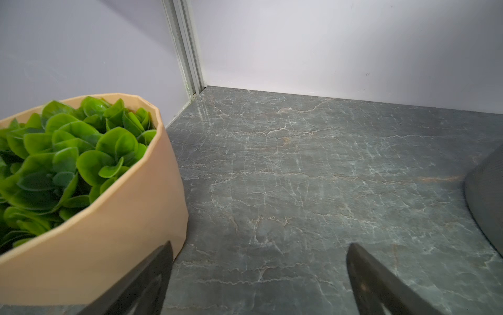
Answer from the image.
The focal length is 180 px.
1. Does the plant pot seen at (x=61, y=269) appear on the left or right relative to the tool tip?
left
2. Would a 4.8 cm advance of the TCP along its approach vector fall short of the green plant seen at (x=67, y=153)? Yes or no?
no
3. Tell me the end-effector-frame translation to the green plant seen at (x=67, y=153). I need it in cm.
left by 11.1 cm / up by 4.1 cm / forward by 3.5 cm
